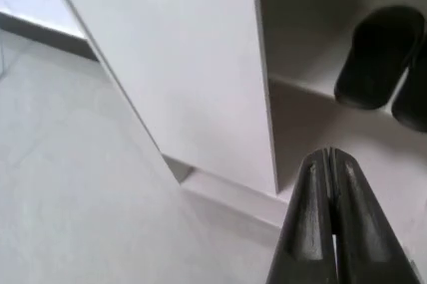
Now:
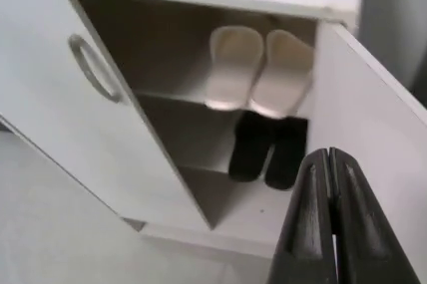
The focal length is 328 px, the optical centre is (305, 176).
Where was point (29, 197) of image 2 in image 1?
[69, 126]
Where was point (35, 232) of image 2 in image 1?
[65, 165]
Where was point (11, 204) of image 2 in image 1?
[49, 131]
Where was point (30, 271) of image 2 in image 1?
[49, 207]
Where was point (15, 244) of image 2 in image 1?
[41, 174]
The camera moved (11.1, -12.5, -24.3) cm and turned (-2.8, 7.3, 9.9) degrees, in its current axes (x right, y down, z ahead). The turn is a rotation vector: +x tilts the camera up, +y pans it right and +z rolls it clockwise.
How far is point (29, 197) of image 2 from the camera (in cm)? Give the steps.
In image 1: (69, 126)
Lens distortion: small
Without the rotation = (69, 126) rotated by (2.8, -7.3, -9.9) degrees = (-10, 153)
Parallax in y = 153 − 197 = -44 px
Pixels from centre = 153 − 176 = -23 px
Depth = (focal length × move down − pixels from centre × move ahead) ÷ parallax = (328 × (-12.5) − (-23) × (-24.3)) ÷ (-44) = (-4100 − 558.9) ÷ (-44) = -4658.9 ÷ (-44) = 105.9 cm
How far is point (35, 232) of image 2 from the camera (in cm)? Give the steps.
In image 1: (65, 165)
Lens distortion: small
Without the rotation = (65, 165) rotated by (2.8, -7.3, -9.9) degrees = (-5, 197)
Parallax in x = -5 − 35 = -40 px
Pixels from centre = -5 − 305 = -310 px
Depth = (focal length × move right − pixels from centre × move ahead) ÷ parallax = (328 × 11.1 − (-310) × (-24.3)) ÷ (-40) = (3640.8 − 7533) ÷ (-40) = -3892.2 ÷ (-40) = 97.3 cm
